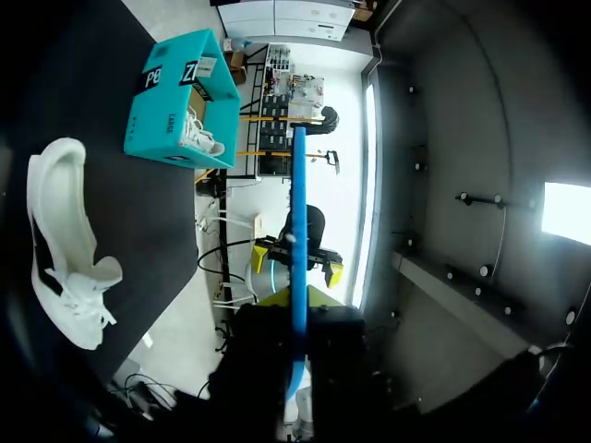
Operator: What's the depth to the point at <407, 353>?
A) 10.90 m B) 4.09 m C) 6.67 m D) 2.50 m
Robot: D
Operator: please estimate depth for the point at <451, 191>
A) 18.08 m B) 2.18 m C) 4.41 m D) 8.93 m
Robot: B
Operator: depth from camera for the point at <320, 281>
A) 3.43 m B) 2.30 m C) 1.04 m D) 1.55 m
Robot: A
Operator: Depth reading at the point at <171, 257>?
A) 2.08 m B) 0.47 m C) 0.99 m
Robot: B
